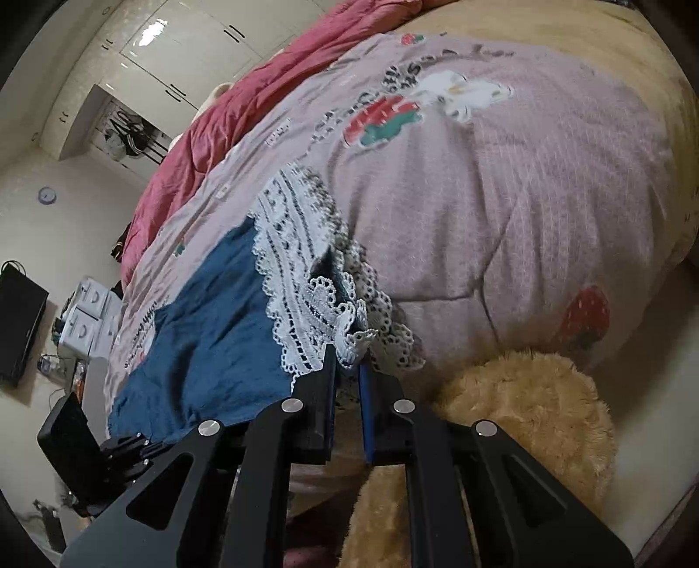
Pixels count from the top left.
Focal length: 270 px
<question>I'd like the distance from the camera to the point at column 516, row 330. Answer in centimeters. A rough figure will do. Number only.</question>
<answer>11</answer>
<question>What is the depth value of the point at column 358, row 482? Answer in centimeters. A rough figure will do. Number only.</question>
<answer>18</answer>
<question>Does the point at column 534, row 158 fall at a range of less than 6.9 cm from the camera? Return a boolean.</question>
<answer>false</answer>
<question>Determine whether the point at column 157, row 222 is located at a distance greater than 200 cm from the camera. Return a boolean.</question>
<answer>false</answer>
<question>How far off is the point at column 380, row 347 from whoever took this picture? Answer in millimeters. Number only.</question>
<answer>132</answer>
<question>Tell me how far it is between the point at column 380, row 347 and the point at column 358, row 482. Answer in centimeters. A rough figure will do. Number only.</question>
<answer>14</answer>
